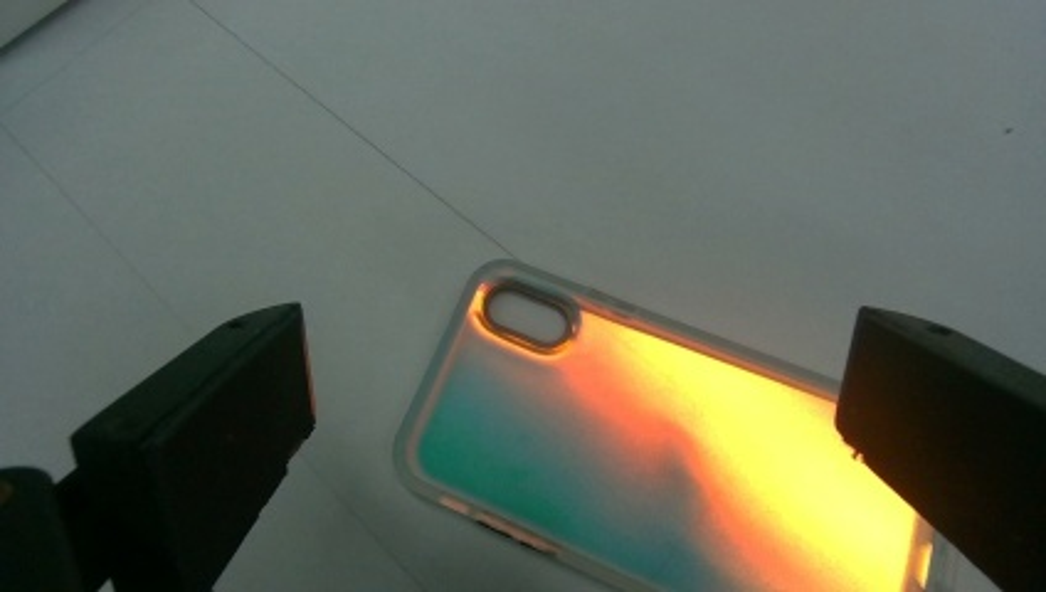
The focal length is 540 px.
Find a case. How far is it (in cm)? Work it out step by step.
Position in the image: (667, 455)
Endpoints: (426, 372), (942, 565)
Size in the image = √((942 - 426)² + (565 - 372)²) = 551 px
True size ≈ 15.3 cm
Depth = focal length × true size / size in the image = 540 × 15.3 / 551 = 15.0 cm
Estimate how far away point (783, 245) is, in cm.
17.5
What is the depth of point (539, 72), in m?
0.21
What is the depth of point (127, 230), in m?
0.20
